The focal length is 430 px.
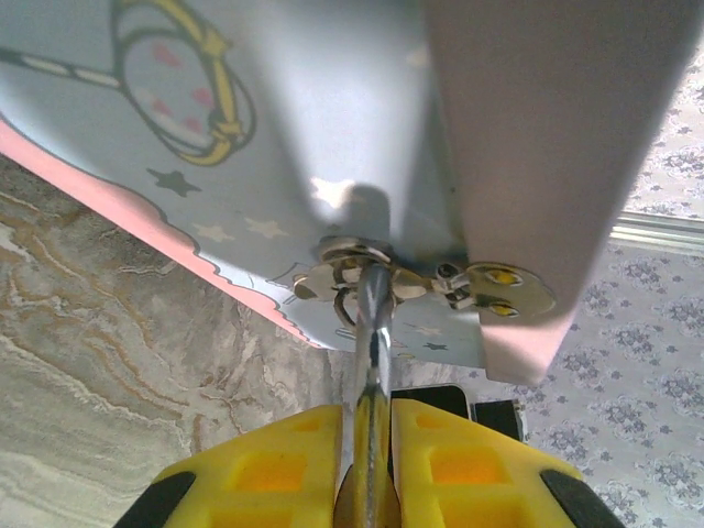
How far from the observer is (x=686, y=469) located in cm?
55.2

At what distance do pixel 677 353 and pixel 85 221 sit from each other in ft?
2.477

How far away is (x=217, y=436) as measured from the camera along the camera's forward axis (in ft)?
0.463

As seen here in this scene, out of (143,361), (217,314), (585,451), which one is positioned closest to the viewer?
(143,361)

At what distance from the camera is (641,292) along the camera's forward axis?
0.671 m

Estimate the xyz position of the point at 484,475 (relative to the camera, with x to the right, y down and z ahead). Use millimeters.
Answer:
(21, 35, 70)

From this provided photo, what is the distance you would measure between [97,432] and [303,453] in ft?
0.202

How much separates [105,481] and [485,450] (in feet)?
0.304

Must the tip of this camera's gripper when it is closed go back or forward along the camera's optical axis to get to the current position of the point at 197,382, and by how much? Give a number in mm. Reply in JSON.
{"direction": "forward", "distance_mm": 35}

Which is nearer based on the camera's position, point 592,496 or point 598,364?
point 592,496

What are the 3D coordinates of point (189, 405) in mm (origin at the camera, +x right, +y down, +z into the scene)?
(-50, 42, 127)

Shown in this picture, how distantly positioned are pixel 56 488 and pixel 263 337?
73 mm

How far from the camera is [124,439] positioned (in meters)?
0.107

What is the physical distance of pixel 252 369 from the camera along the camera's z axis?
0.152 metres

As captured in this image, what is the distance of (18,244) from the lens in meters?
0.078

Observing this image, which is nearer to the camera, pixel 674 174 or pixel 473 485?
pixel 473 485

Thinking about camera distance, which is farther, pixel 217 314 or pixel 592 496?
pixel 217 314

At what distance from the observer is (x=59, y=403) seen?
0.297ft

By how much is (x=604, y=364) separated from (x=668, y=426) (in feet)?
0.348

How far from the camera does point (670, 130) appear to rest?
0.550 metres

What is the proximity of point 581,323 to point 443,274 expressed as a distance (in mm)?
687

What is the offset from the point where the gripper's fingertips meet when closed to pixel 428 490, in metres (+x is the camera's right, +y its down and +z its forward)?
(0.008, -0.004, -0.034)

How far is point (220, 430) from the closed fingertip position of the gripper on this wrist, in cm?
7.1

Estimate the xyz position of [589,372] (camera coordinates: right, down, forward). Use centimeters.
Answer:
(34.4, 16.0, 63.7)

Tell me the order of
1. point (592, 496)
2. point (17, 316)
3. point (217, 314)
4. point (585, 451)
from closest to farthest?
point (592, 496) → point (17, 316) → point (217, 314) → point (585, 451)

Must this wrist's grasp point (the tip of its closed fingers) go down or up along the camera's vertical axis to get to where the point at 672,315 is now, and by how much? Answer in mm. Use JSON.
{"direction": "down", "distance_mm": 41}

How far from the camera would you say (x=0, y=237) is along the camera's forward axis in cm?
7.5
